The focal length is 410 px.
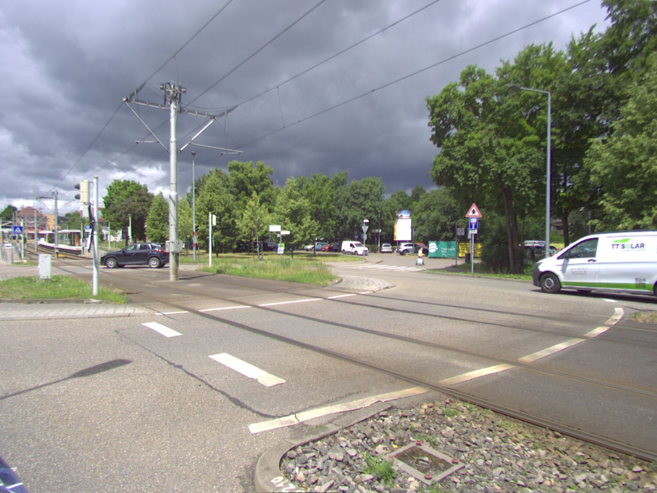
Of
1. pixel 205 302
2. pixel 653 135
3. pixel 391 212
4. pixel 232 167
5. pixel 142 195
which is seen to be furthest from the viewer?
pixel 142 195

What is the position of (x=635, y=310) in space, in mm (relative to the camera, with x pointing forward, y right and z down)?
(8502, 6100, 1234)

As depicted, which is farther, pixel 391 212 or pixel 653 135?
pixel 391 212

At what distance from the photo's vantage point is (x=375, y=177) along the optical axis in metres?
63.2

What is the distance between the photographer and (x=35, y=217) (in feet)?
240

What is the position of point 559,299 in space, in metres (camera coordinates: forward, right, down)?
(10.83, 5.89, 1.32)

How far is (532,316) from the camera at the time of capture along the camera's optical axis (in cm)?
801

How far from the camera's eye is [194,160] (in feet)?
105

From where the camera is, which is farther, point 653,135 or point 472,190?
point 472,190

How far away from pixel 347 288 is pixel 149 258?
1765 centimetres

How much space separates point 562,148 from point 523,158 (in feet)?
8.31

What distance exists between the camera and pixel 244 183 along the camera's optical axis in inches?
2253

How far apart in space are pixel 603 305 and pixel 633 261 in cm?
266

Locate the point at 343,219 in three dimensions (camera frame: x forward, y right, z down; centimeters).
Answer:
(6389, 220, -412)

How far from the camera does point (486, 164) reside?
2405cm

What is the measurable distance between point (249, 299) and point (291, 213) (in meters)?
32.4

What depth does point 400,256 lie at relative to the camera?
5398 centimetres

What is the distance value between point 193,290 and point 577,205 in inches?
857

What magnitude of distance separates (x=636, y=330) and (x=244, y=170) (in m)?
59.2

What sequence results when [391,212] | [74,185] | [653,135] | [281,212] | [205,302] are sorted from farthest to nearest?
[391,212] → [281,212] → [653,135] → [74,185] → [205,302]

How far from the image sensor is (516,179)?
2281 centimetres

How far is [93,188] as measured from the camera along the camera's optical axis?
35.1ft

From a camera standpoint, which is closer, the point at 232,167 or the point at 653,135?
the point at 653,135
